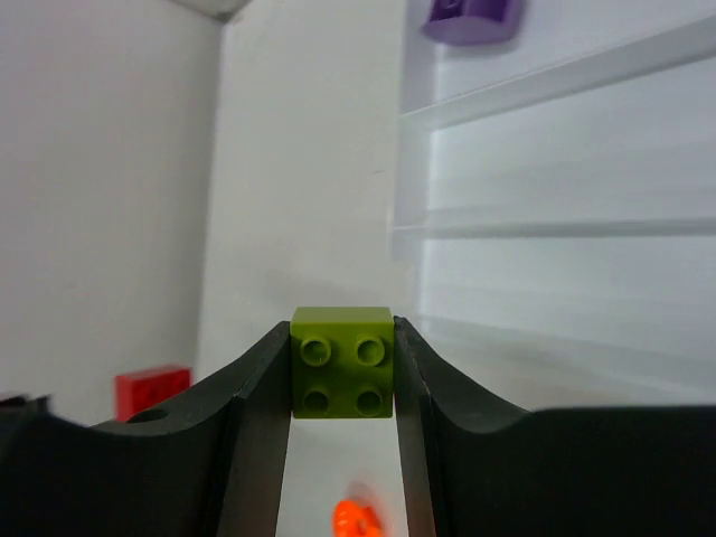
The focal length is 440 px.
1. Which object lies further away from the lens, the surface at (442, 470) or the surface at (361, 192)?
the surface at (361, 192)
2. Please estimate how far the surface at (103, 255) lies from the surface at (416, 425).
701 millimeters
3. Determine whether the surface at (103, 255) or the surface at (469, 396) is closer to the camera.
the surface at (469, 396)
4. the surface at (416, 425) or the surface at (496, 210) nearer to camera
the surface at (416, 425)
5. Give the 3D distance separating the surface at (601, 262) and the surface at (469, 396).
183 millimeters
